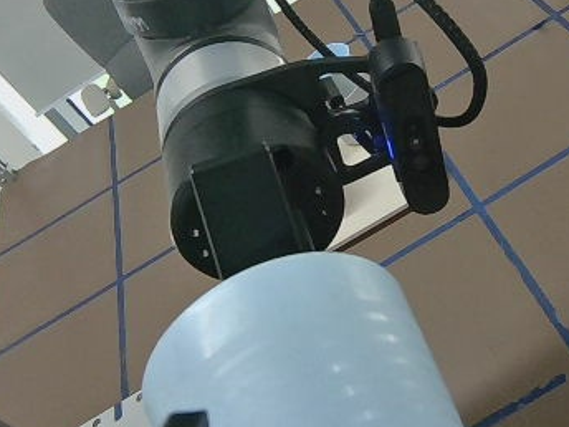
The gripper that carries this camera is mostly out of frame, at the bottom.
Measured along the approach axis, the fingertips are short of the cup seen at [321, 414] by 31 millimeters.
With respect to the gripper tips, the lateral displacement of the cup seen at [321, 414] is 27 millimeters to the left.
